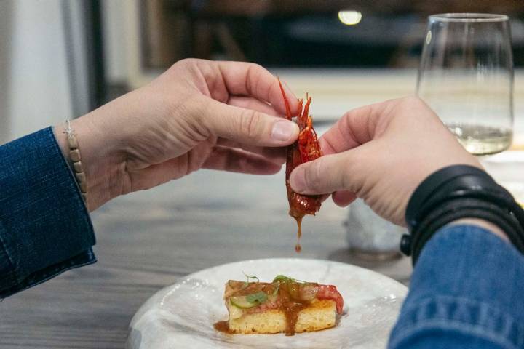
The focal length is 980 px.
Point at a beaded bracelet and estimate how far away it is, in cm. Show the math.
Location: (76, 161)
Edges: (66, 120), (86, 205)
Apparent span = sqrt((86 - 66)**2 + (205 - 120)**2) = 87 px
True span ~ 6.3 cm
Depth = focal length * true span / apparent span = 980 * 6.3 / 87 = 71.0 cm
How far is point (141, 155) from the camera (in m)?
0.740
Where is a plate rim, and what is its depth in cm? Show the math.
Location: (288, 259)
Edges: (155, 292), (406, 286)
Apparent span = sqrt((406 - 155)**2 + (292 - 286)**2) = 251 px
True span ~ 18.4 cm
Depth = focal length * true span / apparent span = 980 * 18.4 / 251 = 71.8 cm
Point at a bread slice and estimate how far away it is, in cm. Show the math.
Location: (278, 319)
Edges: (229, 326), (335, 314)
Apparent span = sqrt((335 - 229)**2 + (326 - 314)**2) = 107 px
True span ~ 7.4 cm
Depth = focal length * true span / apparent span = 980 * 7.4 / 107 = 67.8 cm
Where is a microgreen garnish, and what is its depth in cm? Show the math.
Location: (287, 279)
Edges: (274, 278), (308, 283)
Apparent span = sqrt((308 - 274)**2 + (283 - 278)**2) = 34 px
True span ~ 2.5 cm
Depth = focal length * true span / apparent span = 980 * 2.5 / 34 = 72.1 cm
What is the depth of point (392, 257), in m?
0.804
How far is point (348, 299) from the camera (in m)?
0.715
